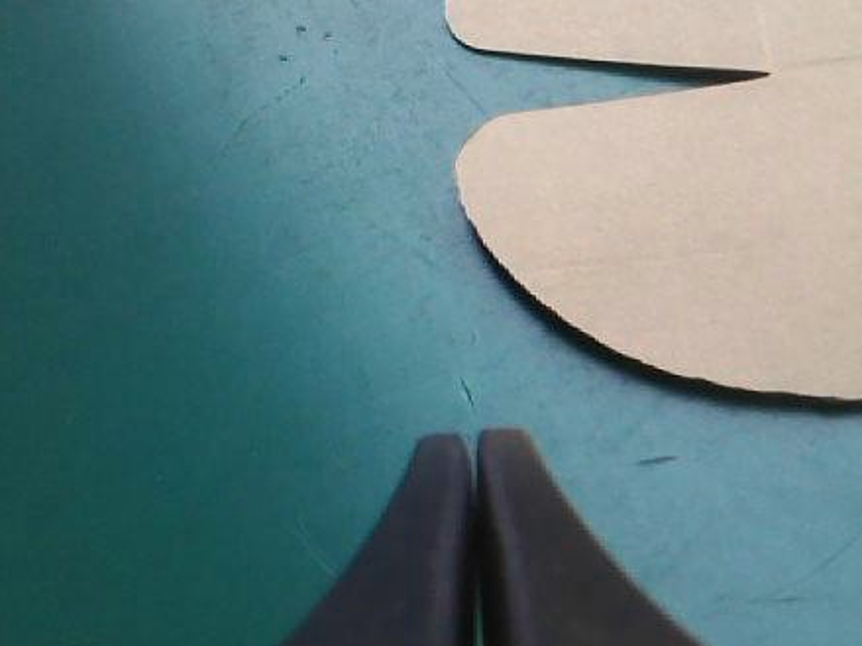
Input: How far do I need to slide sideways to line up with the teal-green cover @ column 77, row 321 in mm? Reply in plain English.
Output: Roughly 115 mm to the left for the teal-green cover @ column 77, row 321.
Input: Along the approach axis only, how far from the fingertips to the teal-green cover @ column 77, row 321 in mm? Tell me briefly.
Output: 167 mm forward.
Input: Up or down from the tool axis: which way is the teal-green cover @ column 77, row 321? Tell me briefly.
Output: It's down in the gripper's frame.
